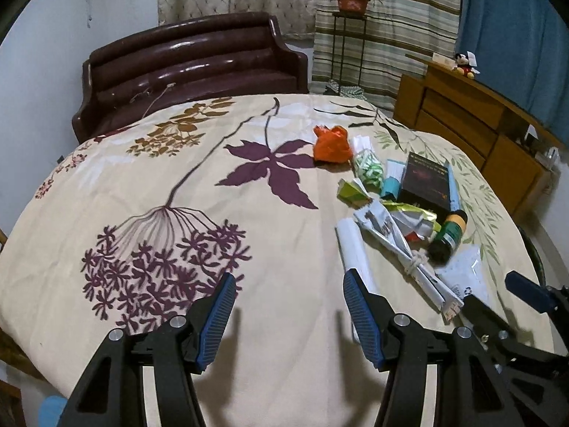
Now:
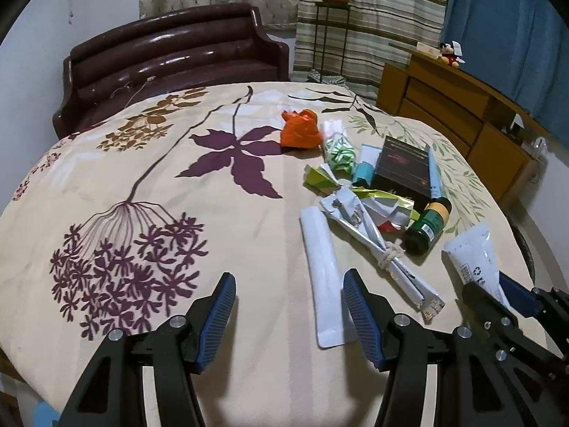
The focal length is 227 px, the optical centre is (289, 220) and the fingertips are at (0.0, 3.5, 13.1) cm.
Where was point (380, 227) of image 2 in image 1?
[406, 237]
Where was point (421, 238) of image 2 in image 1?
[445, 248]
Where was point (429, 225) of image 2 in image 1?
[450, 235]
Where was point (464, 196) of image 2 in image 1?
[480, 209]
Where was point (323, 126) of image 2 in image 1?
[352, 141]
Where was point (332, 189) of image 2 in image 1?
[364, 202]
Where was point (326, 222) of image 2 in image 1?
[359, 232]
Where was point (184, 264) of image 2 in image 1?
[229, 268]
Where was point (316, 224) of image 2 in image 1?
[352, 234]
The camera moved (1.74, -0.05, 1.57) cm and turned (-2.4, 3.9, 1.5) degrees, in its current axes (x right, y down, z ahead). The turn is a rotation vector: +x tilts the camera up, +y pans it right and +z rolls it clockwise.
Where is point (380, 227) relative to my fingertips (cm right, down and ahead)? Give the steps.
Match in image 1: (406, 237)
Lens distortion: too large to triangulate
Estimated depth ≈ 16.4 cm
Right of the camera ≈ 7.0 cm
Down from the camera ≈ 0.5 cm
From the fingertips = (right, down, depth) − fingertips = (7.0, 0.5, 16.4) − (0.0, 3.5, 13.1) = (7.0, -3.0, 3.3) cm
Between the fingers? no
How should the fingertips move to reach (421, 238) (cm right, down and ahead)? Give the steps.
Match in image 1: (445, 248)
Lens distortion: too large to triangulate
Estimated depth ≈ 14.0 cm
Right of the camera ≈ 9.3 cm
Down from the camera ≈ 1.3 cm
From the fingertips = (right, down, depth) − fingertips = (9.3, 1.3, 14.0) − (0.0, 3.5, 13.1) = (9.3, -2.2, 0.9) cm
Between the fingers? no
